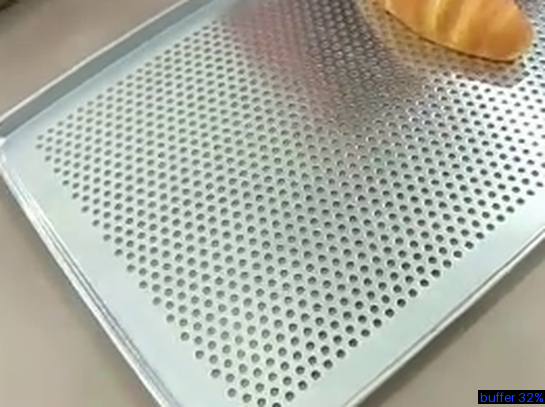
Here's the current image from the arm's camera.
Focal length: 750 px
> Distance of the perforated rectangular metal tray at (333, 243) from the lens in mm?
402 mm
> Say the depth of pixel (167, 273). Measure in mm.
412 mm
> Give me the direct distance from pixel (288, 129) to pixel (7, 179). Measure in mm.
180 mm
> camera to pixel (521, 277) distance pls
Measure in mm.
370 mm
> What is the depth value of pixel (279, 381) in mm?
363 mm
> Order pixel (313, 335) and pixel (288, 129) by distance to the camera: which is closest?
pixel (313, 335)
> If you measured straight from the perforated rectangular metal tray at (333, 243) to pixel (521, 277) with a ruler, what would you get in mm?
101 mm
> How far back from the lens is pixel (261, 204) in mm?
427 mm
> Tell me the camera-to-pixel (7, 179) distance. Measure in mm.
458 mm
